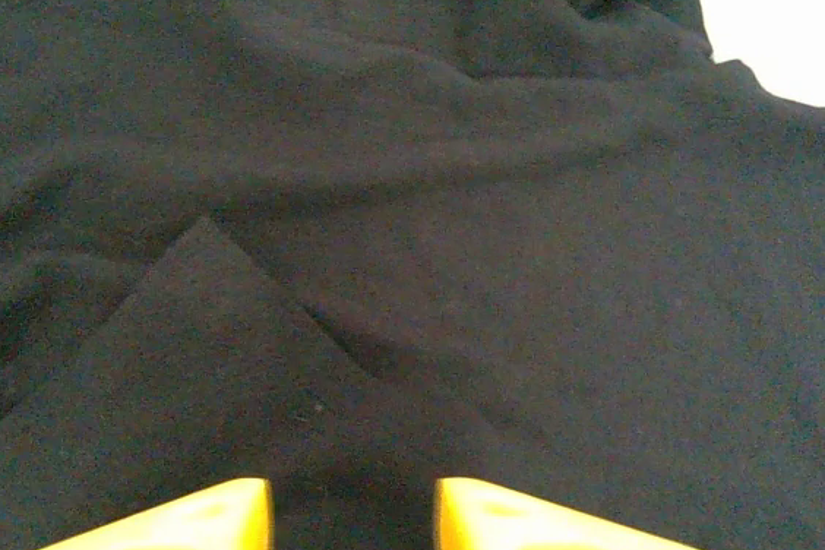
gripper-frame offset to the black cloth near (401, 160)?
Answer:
Right: 15 mm, then up: 32 mm, then forward: 106 mm
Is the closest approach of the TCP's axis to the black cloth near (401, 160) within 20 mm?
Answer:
No
